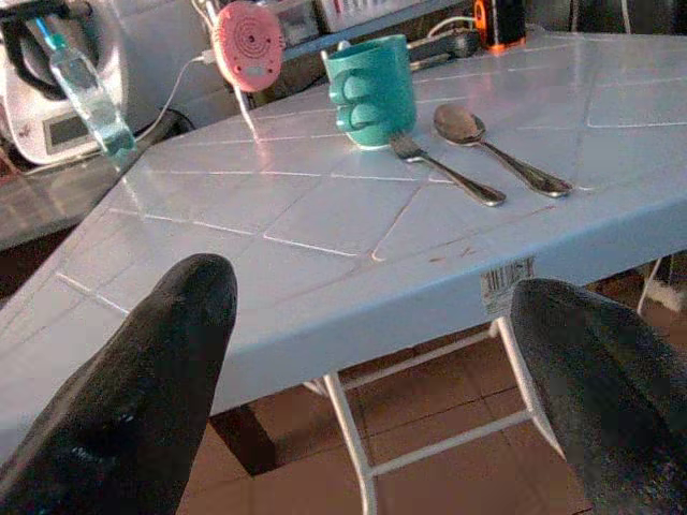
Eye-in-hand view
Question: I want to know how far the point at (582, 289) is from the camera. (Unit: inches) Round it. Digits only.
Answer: 3

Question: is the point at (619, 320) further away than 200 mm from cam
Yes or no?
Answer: No

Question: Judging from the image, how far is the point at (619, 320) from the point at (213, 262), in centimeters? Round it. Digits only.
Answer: 8

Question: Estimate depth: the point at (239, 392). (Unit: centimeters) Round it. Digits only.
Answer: 25

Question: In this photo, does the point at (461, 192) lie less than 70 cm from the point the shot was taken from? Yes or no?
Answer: Yes

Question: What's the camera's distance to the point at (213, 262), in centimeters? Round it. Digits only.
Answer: 10

